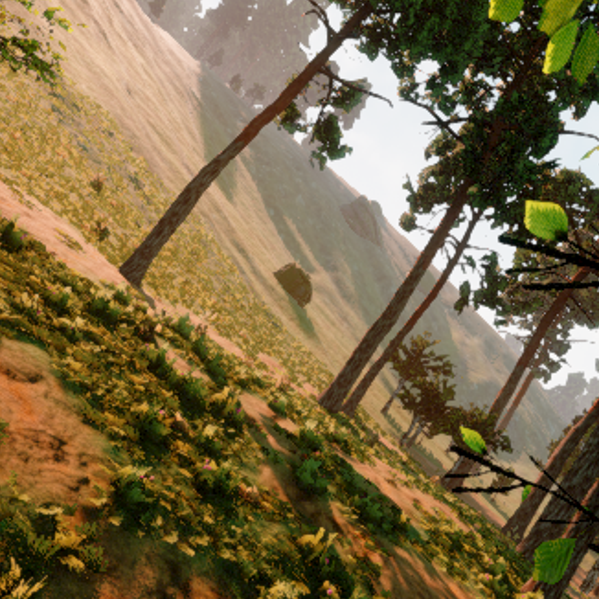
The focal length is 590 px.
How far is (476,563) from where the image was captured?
492 inches

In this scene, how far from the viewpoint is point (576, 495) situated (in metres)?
21.8

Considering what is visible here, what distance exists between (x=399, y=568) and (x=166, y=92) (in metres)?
72.2

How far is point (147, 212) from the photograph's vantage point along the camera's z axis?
32.7 meters

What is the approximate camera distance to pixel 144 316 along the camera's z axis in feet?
43.0

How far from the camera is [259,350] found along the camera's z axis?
30.0 metres

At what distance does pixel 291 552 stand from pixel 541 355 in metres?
58.6

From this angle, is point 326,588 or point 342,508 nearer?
point 326,588

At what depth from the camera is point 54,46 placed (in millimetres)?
39366

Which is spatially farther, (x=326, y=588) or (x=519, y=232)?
(x=519, y=232)

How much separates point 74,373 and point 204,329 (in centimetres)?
1103

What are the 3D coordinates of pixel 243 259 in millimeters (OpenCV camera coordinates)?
(-4073, -2910, 45695)

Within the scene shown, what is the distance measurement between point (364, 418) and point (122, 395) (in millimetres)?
29023

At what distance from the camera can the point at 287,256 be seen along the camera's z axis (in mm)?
76268

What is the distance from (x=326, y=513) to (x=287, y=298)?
3884 centimetres

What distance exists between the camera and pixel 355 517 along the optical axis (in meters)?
9.80

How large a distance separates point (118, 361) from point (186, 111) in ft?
239

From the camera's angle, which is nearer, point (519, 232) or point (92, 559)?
point (92, 559)

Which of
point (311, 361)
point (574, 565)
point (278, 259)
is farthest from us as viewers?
point (278, 259)

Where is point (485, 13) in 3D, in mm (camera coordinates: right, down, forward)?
(6692, -10076, 20817)

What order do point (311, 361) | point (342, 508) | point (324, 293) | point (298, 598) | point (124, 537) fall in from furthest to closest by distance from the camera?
1. point (324, 293)
2. point (311, 361)
3. point (342, 508)
4. point (298, 598)
5. point (124, 537)

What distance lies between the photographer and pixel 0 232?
1110 cm

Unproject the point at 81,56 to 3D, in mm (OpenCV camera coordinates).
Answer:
(-15099, -17041, 43772)
